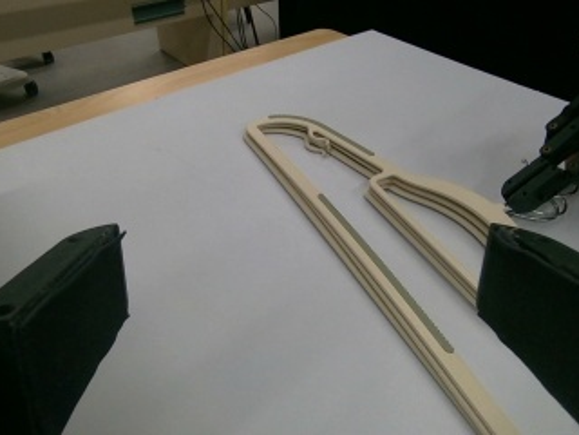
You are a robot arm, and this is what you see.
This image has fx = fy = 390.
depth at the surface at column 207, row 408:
8.3 in
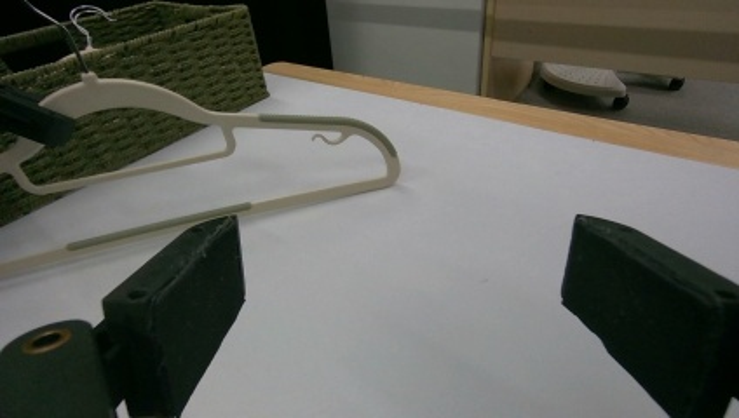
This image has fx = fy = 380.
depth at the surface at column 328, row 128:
12.6 in
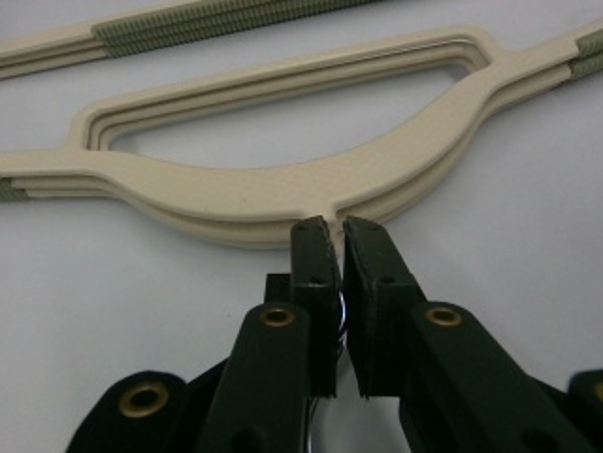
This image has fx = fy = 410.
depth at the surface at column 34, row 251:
5.4 in
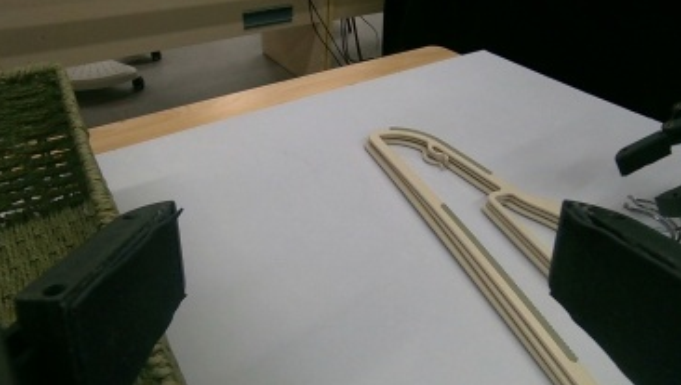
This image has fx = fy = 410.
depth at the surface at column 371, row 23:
80.7 in
